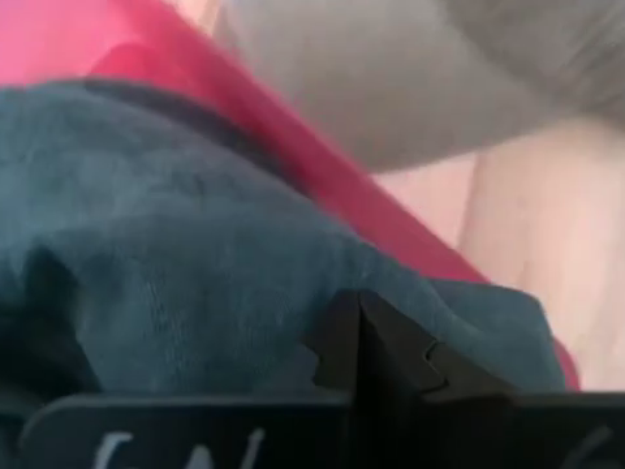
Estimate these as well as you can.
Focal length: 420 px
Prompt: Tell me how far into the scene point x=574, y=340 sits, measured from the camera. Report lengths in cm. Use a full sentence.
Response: The z-distance from the camera to point x=574, y=340 is 19.2 centimetres.

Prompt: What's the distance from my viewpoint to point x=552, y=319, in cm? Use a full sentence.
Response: The camera is separated from point x=552, y=319 by 19.4 centimetres.

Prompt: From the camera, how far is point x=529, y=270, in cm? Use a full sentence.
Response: From where the picture was taken, point x=529, y=270 is about 19.8 centimetres away.

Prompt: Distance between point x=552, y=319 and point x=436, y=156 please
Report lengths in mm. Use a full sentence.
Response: Between point x=552, y=319 and point x=436, y=156, the distance is 95 millimetres.

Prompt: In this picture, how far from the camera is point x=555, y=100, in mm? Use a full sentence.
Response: The z-distance from the camera to point x=555, y=100 is 207 millimetres.

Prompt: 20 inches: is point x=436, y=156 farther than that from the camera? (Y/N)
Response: N

